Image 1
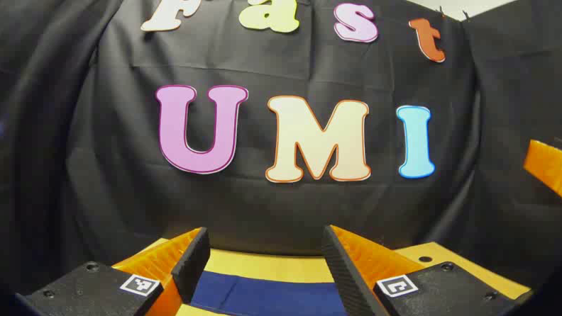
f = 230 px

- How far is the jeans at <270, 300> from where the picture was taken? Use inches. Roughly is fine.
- approx. 17 inches
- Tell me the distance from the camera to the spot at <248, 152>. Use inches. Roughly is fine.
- approx. 26 inches
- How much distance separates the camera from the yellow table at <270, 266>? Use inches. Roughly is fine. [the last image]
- approx. 25 inches
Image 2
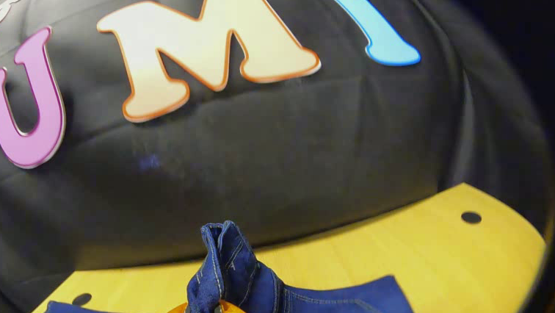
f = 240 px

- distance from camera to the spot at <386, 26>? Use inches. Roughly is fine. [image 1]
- approx. 26 inches
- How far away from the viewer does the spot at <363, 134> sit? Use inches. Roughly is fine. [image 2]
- approx. 19 inches
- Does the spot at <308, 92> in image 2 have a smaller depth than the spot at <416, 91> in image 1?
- yes
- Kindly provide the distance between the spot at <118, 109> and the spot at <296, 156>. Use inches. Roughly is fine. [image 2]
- approx. 15 inches
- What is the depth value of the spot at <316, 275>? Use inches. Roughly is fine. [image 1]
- approx. 23 inches
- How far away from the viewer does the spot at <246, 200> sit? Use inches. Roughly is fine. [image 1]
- approx. 26 inches
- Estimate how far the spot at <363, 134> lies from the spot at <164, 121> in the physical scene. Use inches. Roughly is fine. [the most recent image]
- approx. 16 inches
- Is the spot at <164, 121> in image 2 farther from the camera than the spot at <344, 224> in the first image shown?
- no
